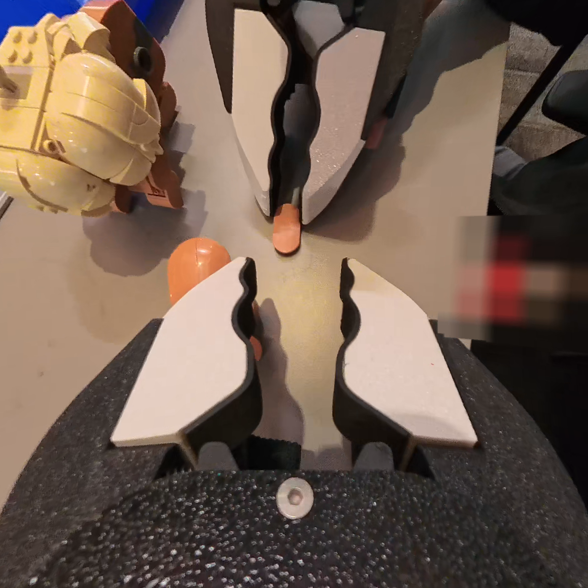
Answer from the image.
closer one? point column 244, row 353 / point column 298, row 476
=> point column 298, row 476
How far is point column 107, row 333 from me, looking through this camera? Measure in mm.
=> 180
I want the one farther from the camera, point column 406, row 395 or point column 263, row 108.
=> point column 263, row 108
Along the viewing direction, how far away is point column 157, row 238? Measure in mm.
=> 194
